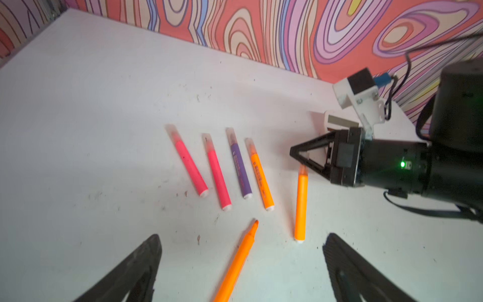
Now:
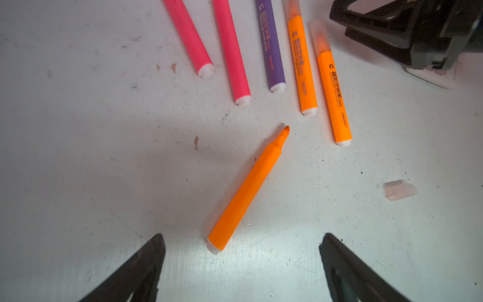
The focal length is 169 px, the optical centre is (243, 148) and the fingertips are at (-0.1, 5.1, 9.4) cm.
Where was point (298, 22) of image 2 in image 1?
[256, 156]
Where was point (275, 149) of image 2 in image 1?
[250, 237]
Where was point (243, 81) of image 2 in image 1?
[226, 196]
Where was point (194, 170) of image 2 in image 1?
[197, 260]
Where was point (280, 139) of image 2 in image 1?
[253, 230]
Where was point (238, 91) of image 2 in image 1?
[223, 202]
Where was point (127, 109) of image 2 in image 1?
[158, 223]
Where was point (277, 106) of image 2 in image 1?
[249, 207]
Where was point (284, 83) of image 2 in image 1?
[251, 193]
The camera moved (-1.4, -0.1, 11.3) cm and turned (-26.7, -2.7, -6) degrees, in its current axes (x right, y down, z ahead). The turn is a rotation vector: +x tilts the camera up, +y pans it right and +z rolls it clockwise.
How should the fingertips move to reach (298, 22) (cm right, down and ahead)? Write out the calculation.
In image 1: (256, 156)
Lens distortion: small, but non-square pixels can throw off triangulation
Depth ≈ 17.7 cm
Right of the camera ≈ 5.8 cm
Down from the camera ≈ -12.4 cm
From the fingertips = (right, down, depth) - fingertips = (5.8, -12.4, 17.7) - (-0.1, 5.1, 9.4) = (5.9, -17.5, 8.3) cm
Would the fingertips close on that exact spot? no
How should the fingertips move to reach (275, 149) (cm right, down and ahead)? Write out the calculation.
In image 1: (250, 237)
Lens distortion: small
Without the rotation = (250, 237) rotated by (26.7, 2.7, 6) degrees = (252, 152)
Parallax in x = 252 - 275 = -23 px
Pixels from centre = 252 - 243 = 9 px
Depth = (focal length * move right - pixels from centre * move ahead) / parallax = (169 * (-1.4) - 9 * 11.3) / (-23) = (-236.6 - 101.7) / (-23) = -338.3 / (-23) = 14.7 cm
Right of the camera = (x - centre x) * depth / focal length = (275 - 243) * 14.7 / 169 = 2.8 cm
Down from the camera = (y - centre y) * depth / focal length = (149 - 148) * 14.7 / 169 = 0.1 cm
From the fingertips = (right, down, depth) - fingertips = (2.8, 0.1, 14.7) - (-0.1, 5.1, 9.4) = (2.9, -5.0, 5.3) cm
Would the fingertips close on that exact spot? no
